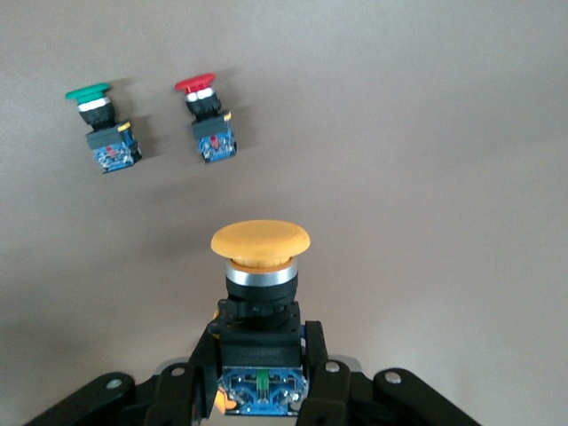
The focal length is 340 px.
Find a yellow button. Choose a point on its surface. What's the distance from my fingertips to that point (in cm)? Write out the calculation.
Where the fingertips would meet: at (263, 339), depth ≈ 16.4 cm
Yellow button: at (261, 244), depth ≈ 13.2 cm
Ahead = object depth - fingertip depth = 13.2 - 16.4 = -3.2 cm
Right of the fingertips ≈ 0.1 cm
Down from the fingertips ≈ -4.8 cm
Total distance = √(ahead² + right² + down²) = √((-3.2)² + 0.1² + (-4.8)²) = 5.8 cm
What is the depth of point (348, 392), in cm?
10.3
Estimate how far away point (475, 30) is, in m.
0.325
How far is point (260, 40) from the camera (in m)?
0.319
